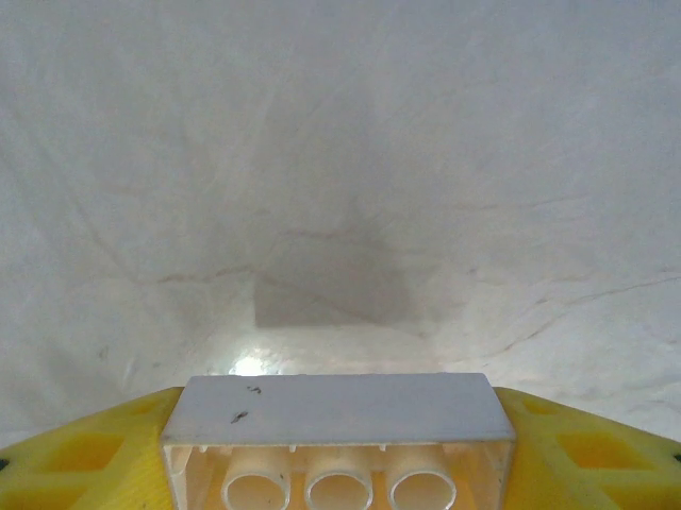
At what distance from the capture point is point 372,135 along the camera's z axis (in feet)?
0.38

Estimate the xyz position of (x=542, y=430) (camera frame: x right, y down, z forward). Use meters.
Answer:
(0.035, 0.030, 0.070)

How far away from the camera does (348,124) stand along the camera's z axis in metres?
0.12

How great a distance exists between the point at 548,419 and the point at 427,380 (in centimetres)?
2.3

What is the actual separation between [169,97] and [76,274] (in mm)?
60

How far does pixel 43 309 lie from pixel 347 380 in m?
0.10

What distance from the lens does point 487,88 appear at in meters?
0.11

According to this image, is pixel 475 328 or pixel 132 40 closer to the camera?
pixel 132 40

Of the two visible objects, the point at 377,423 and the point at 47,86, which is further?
the point at 47,86

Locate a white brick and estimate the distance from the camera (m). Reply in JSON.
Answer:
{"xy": [338, 409], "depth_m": 0.078}

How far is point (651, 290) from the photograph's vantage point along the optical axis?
13.2cm

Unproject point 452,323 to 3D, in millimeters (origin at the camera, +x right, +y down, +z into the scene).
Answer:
(38, 21, 133)

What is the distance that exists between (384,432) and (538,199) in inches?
3.41

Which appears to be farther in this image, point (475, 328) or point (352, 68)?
point (475, 328)

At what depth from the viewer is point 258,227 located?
0.12m

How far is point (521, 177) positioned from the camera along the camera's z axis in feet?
0.40

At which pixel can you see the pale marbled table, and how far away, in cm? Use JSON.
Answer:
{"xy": [341, 159], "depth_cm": 11.8}

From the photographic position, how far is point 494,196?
122 mm

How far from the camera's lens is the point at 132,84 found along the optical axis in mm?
111
